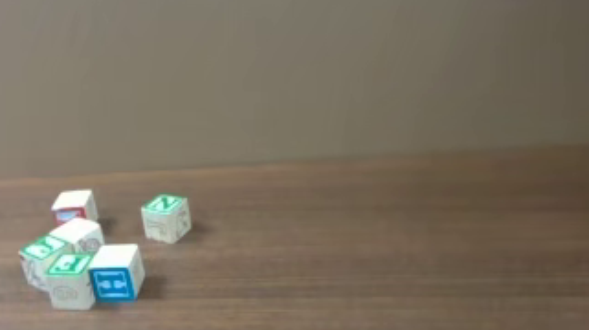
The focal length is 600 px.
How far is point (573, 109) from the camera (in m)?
0.592
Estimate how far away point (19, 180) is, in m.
0.654
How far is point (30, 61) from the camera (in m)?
0.599
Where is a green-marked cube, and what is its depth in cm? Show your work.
Pixel: (41, 252)
Opposite edges: (27, 281), (53, 236)
Size in pixels = sqrt((53 - 27)^2 + (281 - 236)^2) = 52 px
True size ≈ 3.8 cm
Depth = focal length * true size / size in pixels = 600 * 3.8 / 52 = 43.8 cm
